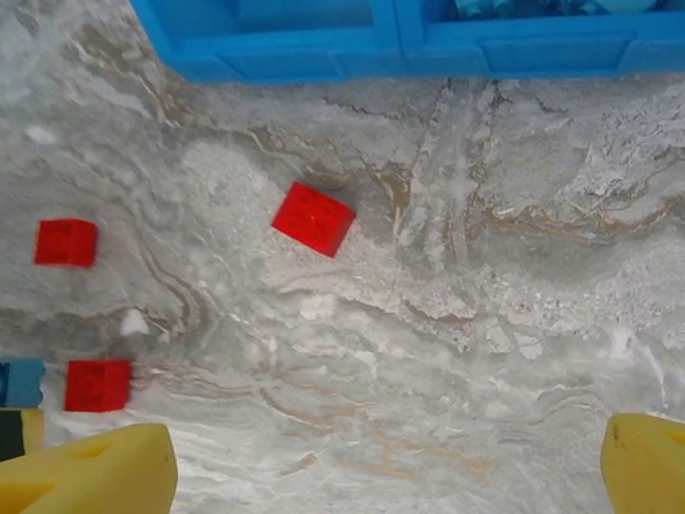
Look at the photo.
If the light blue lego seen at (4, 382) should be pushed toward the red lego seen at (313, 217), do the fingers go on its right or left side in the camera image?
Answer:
left
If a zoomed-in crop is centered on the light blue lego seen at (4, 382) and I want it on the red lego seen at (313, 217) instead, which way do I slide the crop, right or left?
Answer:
right
